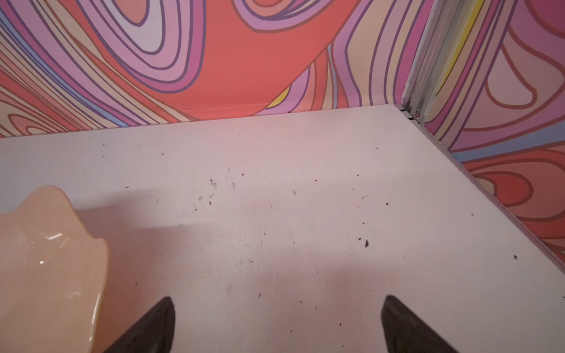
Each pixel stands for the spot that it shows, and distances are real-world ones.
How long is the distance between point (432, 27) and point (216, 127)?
1.225 feet

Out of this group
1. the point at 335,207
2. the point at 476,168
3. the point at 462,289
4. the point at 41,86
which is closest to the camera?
the point at 462,289

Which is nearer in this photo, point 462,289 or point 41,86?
point 462,289

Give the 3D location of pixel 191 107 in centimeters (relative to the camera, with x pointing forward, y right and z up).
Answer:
(40.4, -16.8, 11.9)

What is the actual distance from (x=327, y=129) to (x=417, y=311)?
0.813ft

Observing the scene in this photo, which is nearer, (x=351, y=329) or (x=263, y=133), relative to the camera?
(x=351, y=329)

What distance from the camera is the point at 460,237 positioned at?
0.208m

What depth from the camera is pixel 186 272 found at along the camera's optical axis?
7.49 inches

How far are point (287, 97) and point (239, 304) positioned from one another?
13.25 inches

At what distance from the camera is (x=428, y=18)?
1.162ft

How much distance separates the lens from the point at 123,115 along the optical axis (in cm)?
40.2

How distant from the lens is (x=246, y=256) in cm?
20.0

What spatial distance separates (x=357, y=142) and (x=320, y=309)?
8.78 inches

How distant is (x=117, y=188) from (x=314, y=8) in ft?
1.186

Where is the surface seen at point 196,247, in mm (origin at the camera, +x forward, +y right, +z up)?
(207, -83, -64)

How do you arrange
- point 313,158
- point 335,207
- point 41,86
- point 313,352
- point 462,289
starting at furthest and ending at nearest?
1. point 41,86
2. point 313,158
3. point 335,207
4. point 462,289
5. point 313,352

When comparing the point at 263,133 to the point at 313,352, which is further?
the point at 263,133

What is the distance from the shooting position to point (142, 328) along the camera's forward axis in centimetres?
7.2

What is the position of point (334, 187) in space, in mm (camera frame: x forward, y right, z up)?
(258, 61, -12)

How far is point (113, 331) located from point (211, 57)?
35.6 centimetres

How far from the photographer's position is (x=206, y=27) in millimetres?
337

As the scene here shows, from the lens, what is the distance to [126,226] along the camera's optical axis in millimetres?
228

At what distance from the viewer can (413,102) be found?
40.8 centimetres
